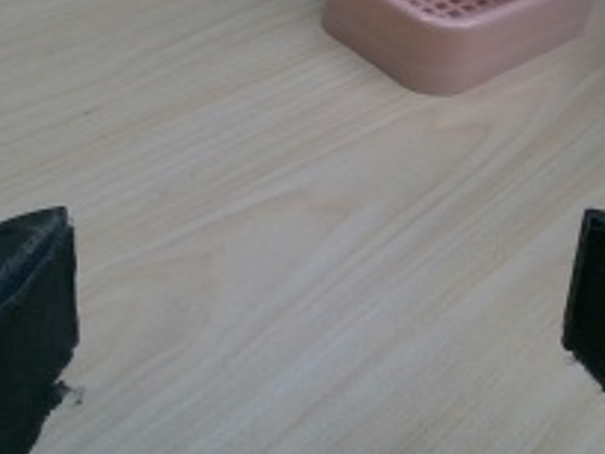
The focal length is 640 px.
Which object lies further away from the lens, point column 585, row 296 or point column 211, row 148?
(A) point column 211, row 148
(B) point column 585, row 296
(A) point column 211, row 148
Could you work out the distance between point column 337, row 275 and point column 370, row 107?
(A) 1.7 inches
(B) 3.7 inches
(B) 3.7 inches
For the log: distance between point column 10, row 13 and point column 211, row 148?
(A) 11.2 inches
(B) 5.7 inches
(B) 5.7 inches
